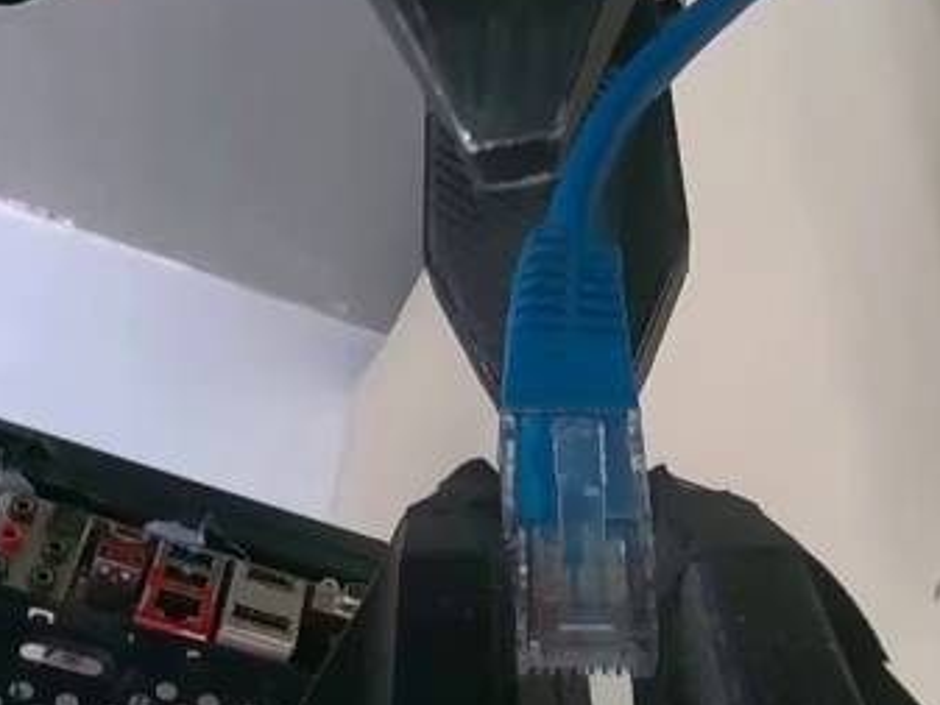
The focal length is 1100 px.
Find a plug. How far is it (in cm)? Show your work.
Pixel: (573, 436)
Endpoints: (499, 454), (641, 446)
Apparent span = sqrt((641 - 499)**2 + (454 - 446)**2) = 142 px
Real span ~ 1.1 cm
Depth = focal length * real span / apparent span = 1100 * 1.1 / 142 = 8.5 cm
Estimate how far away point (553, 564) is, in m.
0.083
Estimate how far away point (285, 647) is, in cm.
29.9
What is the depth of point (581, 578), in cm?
8.3
